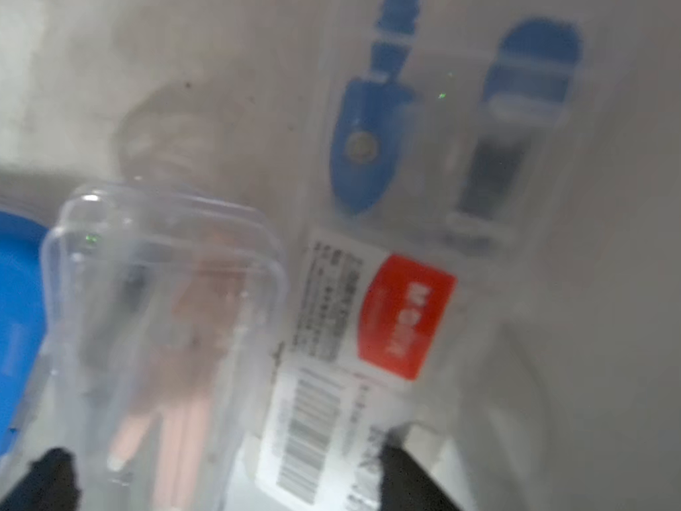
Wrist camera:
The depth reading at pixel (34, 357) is 11 centimeters.
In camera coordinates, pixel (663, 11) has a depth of 9 centimeters.
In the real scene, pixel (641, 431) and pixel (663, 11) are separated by 8 centimeters, point to point.
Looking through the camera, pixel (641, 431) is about 11 centimeters away.
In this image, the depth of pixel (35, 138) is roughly 9 centimeters.
